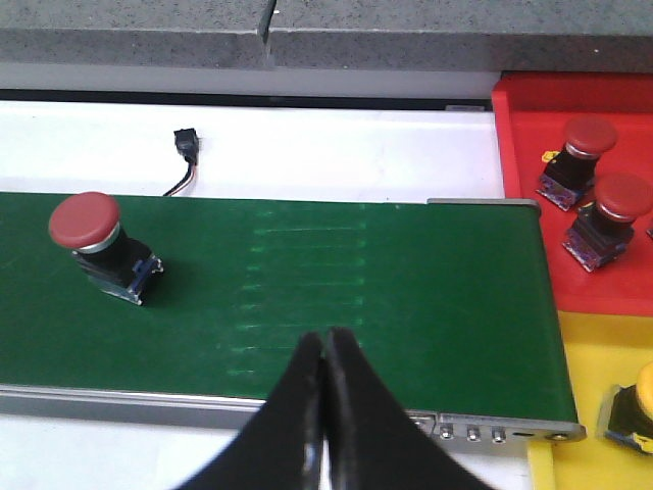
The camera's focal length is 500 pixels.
pixel [295, 230] camera range (centimeters): 35.6
estimated 3D distance, pixel [295, 230] to pixel [188, 345] (centimeters): 10.5
straight-line distance pixel [134, 469] to pixel [582, 384] (centimeters): 30.8
pixel [582, 384] distance from lens (centimeters): 34.8
depth at pixel [400, 365] (centimeters): 29.7
